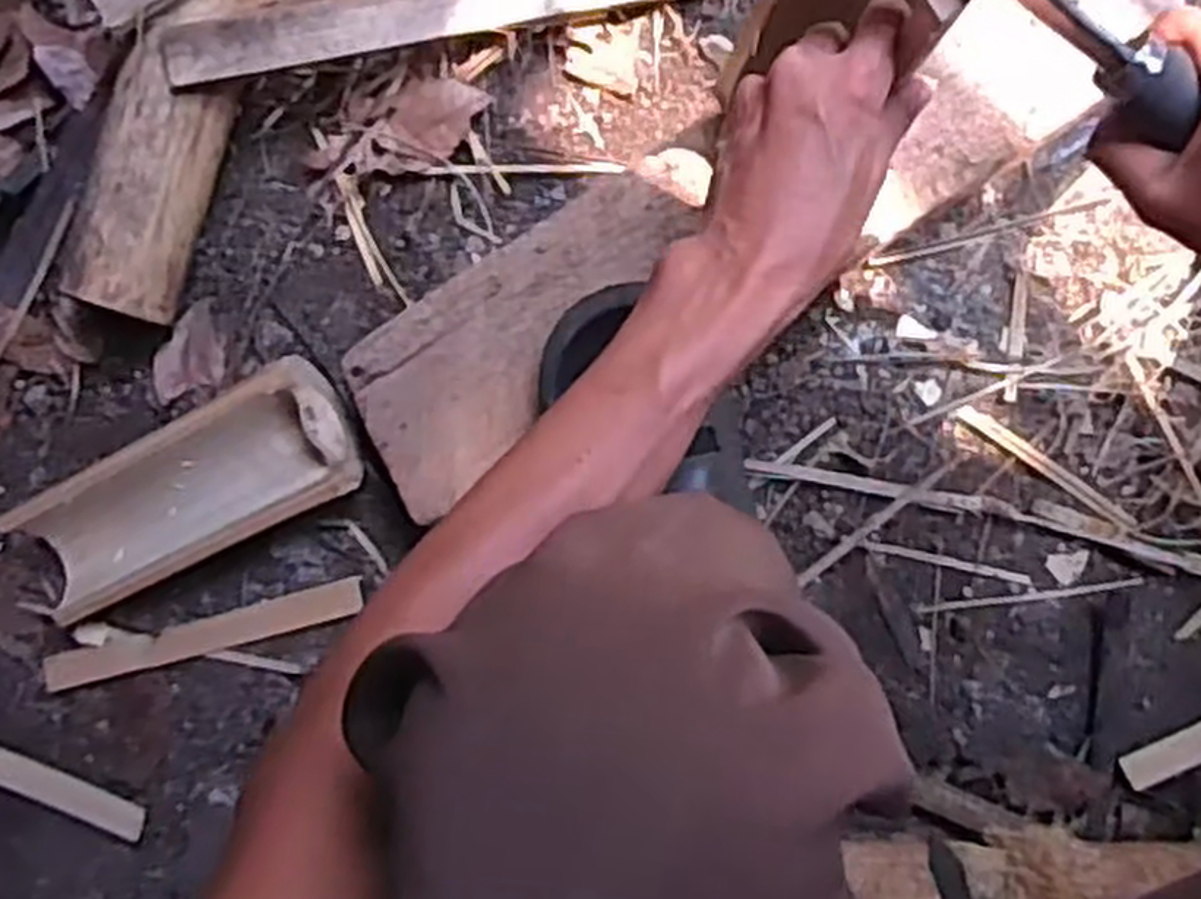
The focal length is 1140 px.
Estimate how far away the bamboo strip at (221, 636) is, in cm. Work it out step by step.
Edge pixels: (42, 679), (362, 596)
True size ≈ 22.1 cm
Apparent size = sqrt((362 - 42)^2 + (679 - 596)^2) = 331 px
Distance = focal length * true size / apparent size = 1140 * 22.1 / 331 = 76.1 cm
